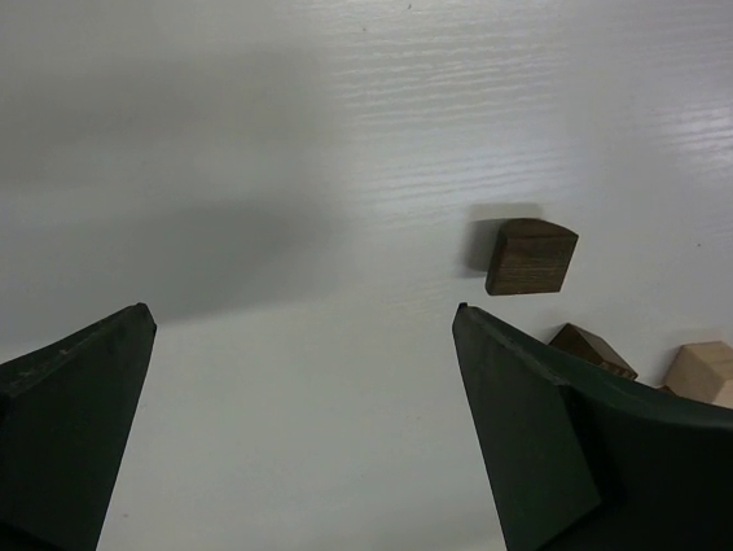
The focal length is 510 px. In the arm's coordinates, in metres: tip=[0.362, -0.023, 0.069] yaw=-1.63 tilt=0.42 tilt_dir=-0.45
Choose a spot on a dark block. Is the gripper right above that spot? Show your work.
Dark block: at (535, 248)
Where the gripper would land: (279, 227)
Offset right in the image ≈ 0.106 m
Offset up in the image ≈ -0.012 m
Image right, in the arm's axes = (cos(yaw), sin(yaw)) = (cos(-1.63), sin(-1.63)) = (-0.059, -0.998)
Image up, in the arm's axes = (-sin(yaw), cos(yaw)) = (0.998, -0.059)
Move = offset right × image right + offset up × image up = 0.106 × (-0.059, -0.998) + (-0.012) × (0.998, -0.059) = (-0.018, -0.105) m
Target = tip + move = (0.362, -0.023) + (-0.018, -0.105) = (0.344, -0.128) m
Length of the move = √((-0.018)² + (-0.105)²) = 0.107 m
Lined up (within 0.02 m)? 0.107 ≥ 0.02, so no
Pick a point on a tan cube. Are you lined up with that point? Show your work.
Tan cube: at (699, 375)
Where the gripper would land: (279, 227)
Offset right in the image ≈ 0.231 m
Offset up in the image ≈ -0.109 m
Image right, in the arm's axes = (cos(yaw), sin(yaw)) = (cos(-1.63), sin(-1.63)) = (-0.059, -0.998)
Image up, in the arm's axes = (-sin(yaw), cos(yaw)) = (0.998, -0.059)
Move = offset right × image right + offset up × image up = 0.231 × (-0.059, -0.998) + (-0.109) × (0.998, -0.059) = (-0.122, -0.224) m
Target = tip + move = (0.362, -0.023) + (-0.122, -0.224) = (0.240, -0.247) m
Length of the move = √((-0.122)² + (-0.224)²) = 0.255 m
Lined up (within 0.02 m)? 0.255 ≥ 0.02, so no
